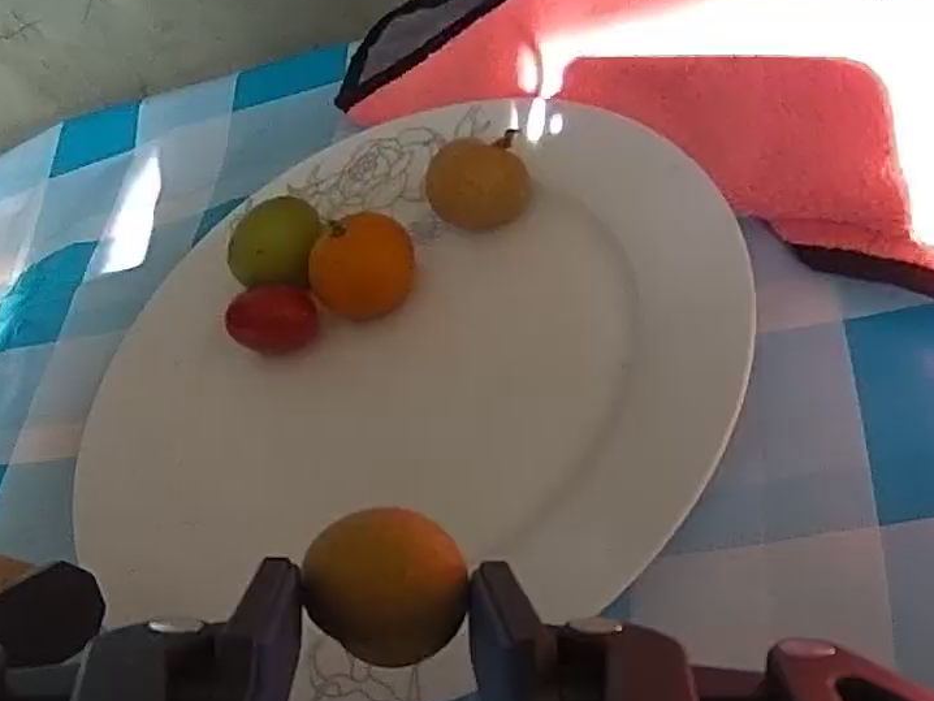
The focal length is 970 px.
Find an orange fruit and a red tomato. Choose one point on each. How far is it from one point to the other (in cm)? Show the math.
Orange fruit: at (360, 271), depth ≈ 27.2 cm
Red tomato: at (273, 317), depth ≈ 28.5 cm
Difference across the image ≈ 2.9 cm
Depth difference = 28.5 - 27.2 = 1.3 cm
Straight-line distance = sqrt(difference across the image^2 + depth difference^2) = sqrt(2.9^2 + 1.3^2) = 3.2 cm
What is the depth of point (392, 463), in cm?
24.9
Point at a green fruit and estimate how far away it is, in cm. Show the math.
Pixel: (273, 241)
Edges: (260, 285), (288, 195)
Apparent size = sqrt((288 - 260)^2 + (285 - 195)^2) = 94 px
Physical size ≈ 2.9 cm
Distance = focal length * physical size / apparent size = 970 * 2.9 / 94 = 29.9 cm
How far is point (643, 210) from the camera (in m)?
0.252
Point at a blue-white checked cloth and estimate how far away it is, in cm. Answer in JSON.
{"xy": [924, 493], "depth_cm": 18.4}
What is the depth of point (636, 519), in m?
0.197
